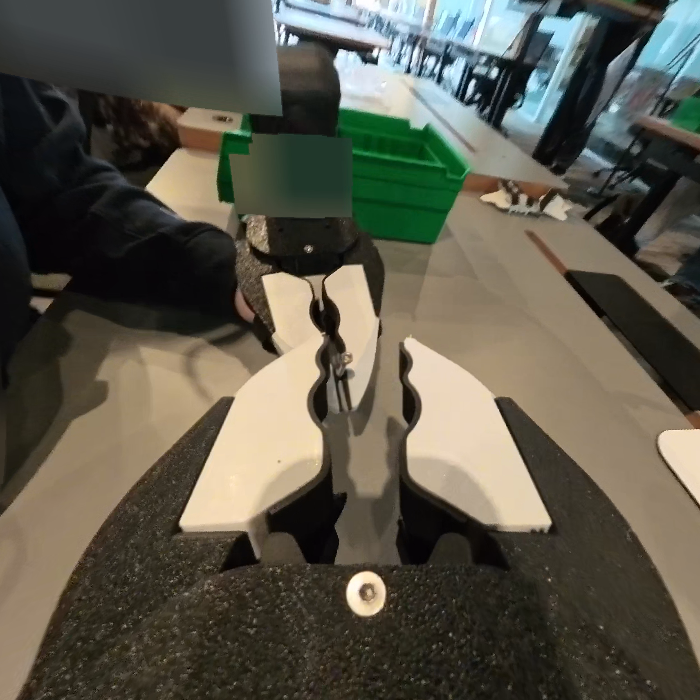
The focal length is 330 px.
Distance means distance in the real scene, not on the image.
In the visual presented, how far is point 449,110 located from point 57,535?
133.3 centimetres

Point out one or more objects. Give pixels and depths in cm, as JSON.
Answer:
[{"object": "green bin", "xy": [399, 187], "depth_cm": 40.5}]

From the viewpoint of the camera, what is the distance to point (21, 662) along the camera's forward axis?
144mm

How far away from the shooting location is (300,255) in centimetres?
21.0

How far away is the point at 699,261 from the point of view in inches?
66.01

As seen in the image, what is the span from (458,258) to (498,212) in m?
0.228

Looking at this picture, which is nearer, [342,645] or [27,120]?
[342,645]

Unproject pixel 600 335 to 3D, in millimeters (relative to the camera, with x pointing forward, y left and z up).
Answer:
(380, -302, 17)

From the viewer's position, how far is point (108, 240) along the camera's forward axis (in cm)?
29.0

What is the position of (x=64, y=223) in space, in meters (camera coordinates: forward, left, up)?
(0.293, 0.236, 0.105)

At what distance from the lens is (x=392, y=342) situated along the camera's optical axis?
32.3 centimetres

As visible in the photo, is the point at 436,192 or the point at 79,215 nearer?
the point at 79,215

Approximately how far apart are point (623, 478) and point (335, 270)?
0.276m

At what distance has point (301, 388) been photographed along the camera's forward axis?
0.318 feet

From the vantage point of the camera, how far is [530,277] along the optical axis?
454 millimetres

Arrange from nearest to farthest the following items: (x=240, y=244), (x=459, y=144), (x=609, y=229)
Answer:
(x=240, y=244), (x=459, y=144), (x=609, y=229)

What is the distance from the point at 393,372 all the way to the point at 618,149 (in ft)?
18.472

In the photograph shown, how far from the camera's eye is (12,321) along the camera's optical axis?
23.1 centimetres
